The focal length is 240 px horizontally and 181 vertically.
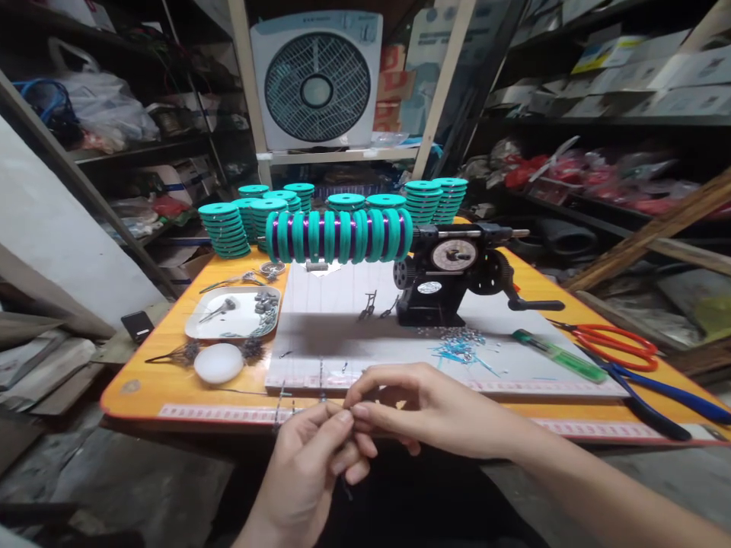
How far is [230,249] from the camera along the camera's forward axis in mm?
479

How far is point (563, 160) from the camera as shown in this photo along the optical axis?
1.333 meters

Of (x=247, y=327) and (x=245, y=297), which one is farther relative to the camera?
(x=245, y=297)

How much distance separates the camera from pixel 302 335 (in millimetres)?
327

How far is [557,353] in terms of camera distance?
360 millimetres

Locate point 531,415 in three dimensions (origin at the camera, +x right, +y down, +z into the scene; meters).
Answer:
(0.167, 0.197, 0.307)

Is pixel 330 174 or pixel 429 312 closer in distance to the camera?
pixel 429 312

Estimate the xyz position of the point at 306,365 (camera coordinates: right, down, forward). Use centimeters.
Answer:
(-7.2, 14.8, 28.7)

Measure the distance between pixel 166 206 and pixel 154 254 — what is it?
1.171 feet

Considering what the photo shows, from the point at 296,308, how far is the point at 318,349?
0.140 m

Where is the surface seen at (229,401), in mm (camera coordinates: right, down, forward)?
(-152, 193, 248)

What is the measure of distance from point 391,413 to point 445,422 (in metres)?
0.037

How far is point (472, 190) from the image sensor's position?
1.943 m

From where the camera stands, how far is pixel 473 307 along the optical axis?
42.9 cm

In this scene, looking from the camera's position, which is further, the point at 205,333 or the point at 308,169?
the point at 308,169

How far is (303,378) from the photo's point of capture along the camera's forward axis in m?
0.271

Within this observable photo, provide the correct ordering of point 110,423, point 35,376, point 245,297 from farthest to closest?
point 35,376 > point 245,297 > point 110,423

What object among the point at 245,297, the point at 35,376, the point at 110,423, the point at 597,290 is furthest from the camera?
the point at 597,290

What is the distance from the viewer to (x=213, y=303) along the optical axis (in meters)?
0.361

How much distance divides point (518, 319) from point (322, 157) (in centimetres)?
67.4

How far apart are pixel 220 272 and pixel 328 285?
23.0 centimetres

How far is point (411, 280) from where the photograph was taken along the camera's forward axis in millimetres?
312

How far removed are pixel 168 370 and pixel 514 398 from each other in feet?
1.342
